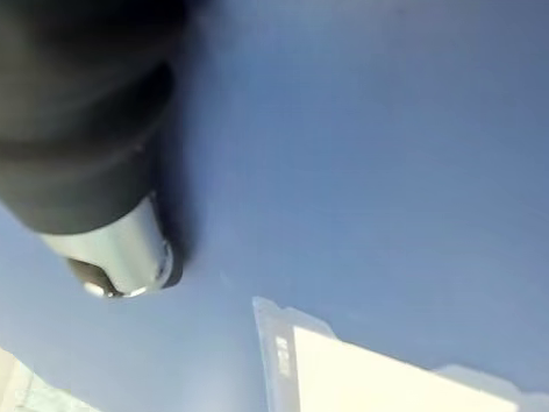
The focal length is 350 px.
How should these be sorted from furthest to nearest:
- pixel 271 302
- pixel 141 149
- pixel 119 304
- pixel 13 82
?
pixel 119 304 > pixel 271 302 > pixel 141 149 > pixel 13 82

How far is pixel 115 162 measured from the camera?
7.1 centimetres

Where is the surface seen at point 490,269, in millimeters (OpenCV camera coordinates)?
(47, 14, 82)

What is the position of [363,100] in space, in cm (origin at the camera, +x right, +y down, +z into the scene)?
(1.9, -2.2, 7.6)

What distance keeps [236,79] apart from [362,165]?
0.113ft

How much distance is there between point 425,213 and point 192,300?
0.07 meters

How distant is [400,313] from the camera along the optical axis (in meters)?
0.10

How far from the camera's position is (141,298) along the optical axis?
12.4 centimetres

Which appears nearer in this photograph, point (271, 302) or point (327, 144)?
point (327, 144)

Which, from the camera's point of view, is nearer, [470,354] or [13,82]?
[13,82]

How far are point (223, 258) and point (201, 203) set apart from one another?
19 millimetres

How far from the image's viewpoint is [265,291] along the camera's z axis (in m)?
0.10

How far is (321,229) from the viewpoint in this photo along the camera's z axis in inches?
3.64

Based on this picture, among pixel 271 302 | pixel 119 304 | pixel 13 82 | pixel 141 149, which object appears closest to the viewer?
pixel 13 82

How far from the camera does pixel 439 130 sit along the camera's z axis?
7.2 cm

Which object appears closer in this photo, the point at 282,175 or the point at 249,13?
the point at 249,13

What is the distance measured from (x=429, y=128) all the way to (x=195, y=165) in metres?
0.05

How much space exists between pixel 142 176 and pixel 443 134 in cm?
6.5

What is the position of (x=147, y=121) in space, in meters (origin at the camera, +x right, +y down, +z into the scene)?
(-0.026, -0.017, 0.070)

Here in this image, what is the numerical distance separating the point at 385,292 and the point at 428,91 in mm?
50

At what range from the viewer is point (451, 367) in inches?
3.69

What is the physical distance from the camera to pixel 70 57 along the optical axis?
0.05m

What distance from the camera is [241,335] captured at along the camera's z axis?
114mm
